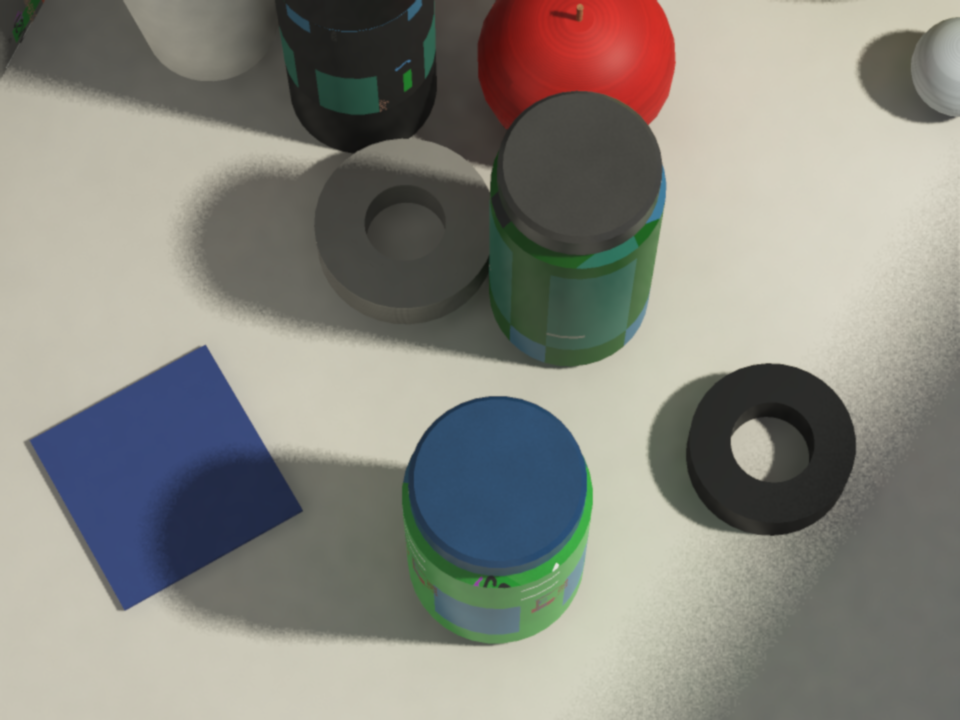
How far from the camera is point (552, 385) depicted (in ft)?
3.571

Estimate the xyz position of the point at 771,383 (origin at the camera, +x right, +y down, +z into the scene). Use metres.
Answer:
(0.112, 0.009, 1.069)

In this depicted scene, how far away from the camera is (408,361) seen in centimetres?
109.2

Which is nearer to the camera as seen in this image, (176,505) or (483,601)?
(483,601)

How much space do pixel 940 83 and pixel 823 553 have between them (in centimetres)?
19.2

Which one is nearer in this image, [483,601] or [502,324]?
[483,601]

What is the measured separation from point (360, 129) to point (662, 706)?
255 mm

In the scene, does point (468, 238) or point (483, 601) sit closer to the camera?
point (483, 601)

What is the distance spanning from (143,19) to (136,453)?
16.8 centimetres

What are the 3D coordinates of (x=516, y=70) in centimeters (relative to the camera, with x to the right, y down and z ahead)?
(1.4, -11.1, 106.5)

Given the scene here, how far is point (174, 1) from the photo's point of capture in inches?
40.76

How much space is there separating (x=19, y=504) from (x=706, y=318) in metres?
0.278

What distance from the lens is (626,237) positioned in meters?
0.973

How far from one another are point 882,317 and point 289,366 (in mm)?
235

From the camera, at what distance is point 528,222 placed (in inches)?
38.05

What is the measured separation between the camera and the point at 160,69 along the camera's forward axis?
44.56 inches

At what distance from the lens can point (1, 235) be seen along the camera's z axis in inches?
43.65

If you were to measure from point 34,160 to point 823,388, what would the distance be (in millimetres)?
329

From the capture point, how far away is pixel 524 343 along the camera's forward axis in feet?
3.530

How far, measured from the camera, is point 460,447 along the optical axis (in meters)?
0.963

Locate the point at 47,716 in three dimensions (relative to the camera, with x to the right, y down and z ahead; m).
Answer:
(-0.163, 0.134, 1.047)
